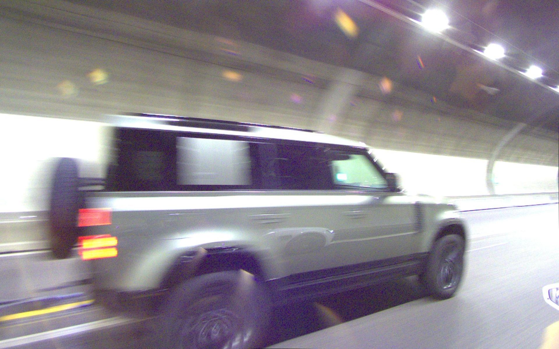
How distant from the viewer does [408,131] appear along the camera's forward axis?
1830 cm

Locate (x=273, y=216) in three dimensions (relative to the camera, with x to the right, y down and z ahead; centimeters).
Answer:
(-7, 32, 238)

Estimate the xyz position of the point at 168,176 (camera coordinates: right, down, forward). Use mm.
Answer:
(-778, -3, 1976)

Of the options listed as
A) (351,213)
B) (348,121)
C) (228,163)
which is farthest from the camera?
(348,121)

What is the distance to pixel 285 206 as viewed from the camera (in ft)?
8.09

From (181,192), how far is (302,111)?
40.8 ft

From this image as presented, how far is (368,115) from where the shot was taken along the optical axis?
52.1ft

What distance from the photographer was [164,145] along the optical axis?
212 centimetres

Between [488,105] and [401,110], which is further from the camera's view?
[488,105]

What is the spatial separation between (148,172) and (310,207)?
1353 millimetres

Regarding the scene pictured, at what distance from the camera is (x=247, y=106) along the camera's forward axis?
1246cm

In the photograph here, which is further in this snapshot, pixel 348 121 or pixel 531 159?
pixel 531 159

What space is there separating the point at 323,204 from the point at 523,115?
28.0m

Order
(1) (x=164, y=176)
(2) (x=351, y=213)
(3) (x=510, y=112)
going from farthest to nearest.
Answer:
1. (3) (x=510, y=112)
2. (2) (x=351, y=213)
3. (1) (x=164, y=176)

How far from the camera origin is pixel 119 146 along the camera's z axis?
2041 millimetres

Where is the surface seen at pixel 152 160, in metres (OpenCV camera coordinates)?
(-0.93, -0.11, 2.06)

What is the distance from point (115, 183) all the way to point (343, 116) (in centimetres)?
1434

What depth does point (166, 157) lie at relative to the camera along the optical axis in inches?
84.5

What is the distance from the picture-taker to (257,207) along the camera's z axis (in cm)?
234

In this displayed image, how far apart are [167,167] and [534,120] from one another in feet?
104

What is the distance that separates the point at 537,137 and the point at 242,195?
117ft

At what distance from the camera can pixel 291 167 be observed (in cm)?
257

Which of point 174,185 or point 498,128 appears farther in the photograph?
point 498,128
